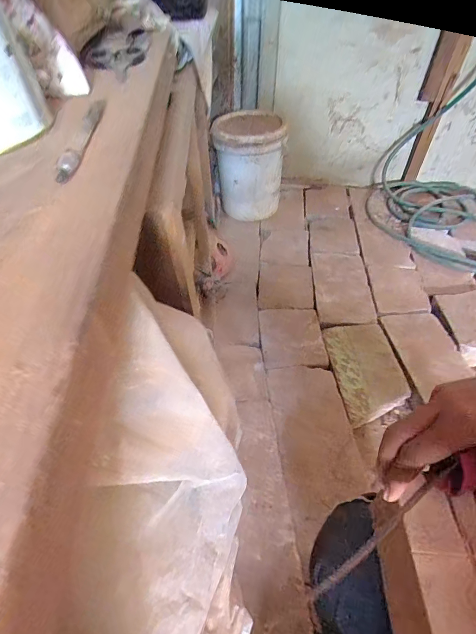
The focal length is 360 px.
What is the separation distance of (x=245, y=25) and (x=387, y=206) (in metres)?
0.901

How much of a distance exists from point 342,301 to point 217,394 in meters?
0.976

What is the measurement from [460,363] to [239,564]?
2.775ft

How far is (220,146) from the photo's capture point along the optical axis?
141.1 centimetres

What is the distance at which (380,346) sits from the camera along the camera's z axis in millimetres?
1111

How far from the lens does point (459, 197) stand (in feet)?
4.946

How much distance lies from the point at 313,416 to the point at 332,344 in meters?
0.254

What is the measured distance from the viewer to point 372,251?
1.384m

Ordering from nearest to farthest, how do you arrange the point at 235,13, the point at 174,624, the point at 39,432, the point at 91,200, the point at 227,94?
1. the point at 39,432
2. the point at 91,200
3. the point at 174,624
4. the point at 235,13
5. the point at 227,94

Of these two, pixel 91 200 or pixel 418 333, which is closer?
pixel 91 200

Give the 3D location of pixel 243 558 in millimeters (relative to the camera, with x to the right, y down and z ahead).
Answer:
(11, 520, 769)

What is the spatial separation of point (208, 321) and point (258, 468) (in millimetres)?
441

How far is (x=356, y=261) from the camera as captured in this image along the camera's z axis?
4.470 feet

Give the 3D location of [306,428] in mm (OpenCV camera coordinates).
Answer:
(184, 297, 956)

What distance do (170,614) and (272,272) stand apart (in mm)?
1179

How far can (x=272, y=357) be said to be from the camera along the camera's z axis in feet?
3.644

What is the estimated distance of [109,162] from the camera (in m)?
0.255

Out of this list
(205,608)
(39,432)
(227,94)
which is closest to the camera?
(39,432)

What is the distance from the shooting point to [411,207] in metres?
1.529

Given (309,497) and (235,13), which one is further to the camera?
(235,13)

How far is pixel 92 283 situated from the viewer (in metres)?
0.172

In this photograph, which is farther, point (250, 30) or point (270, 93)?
point (270, 93)

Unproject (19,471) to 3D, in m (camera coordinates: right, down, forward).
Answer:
(-0.071, 0.051, 0.117)
